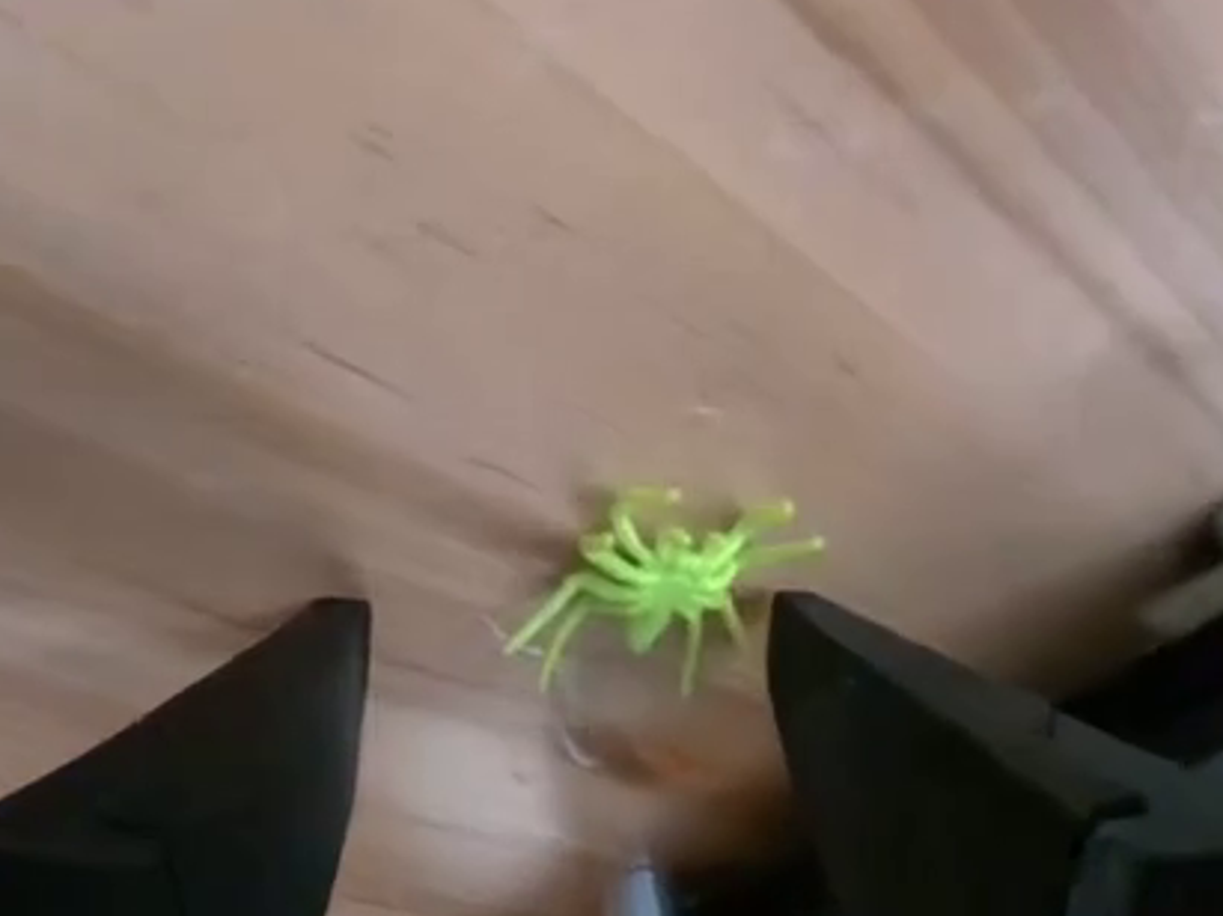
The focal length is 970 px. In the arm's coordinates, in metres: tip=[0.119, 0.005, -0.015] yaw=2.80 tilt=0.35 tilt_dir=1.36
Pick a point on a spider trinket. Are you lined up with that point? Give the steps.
Spider trinket: at (656, 584)
Spot straight below the gripper: (581, 625)
Offset right in the image ≈ 0.007 m
Offset up in the image ≈ 0.007 m
Image right, in the arm's axes = (cos(yaw), sin(yaw)) = (cos(2.80), sin(2.80)) = (-0.942, 0.335)
Image up, in the arm's axes = (-sin(yaw), cos(yaw)) = (-0.335, -0.942)
Move = offset right · image right + offset up · image up = 0.007 · (-0.942, 0.335) + 0.007 · (-0.335, -0.942) = (-0.009, -0.004) m
Target = tip + move = (0.119, 0.005) + (-0.009, -0.004) = (0.110, 0.001) m
Length of the move = √((-0.009)² + (-0.004)²) = 0.010 m
Lined up (within 0.02 m)? 0.010 < 0.02, so yes
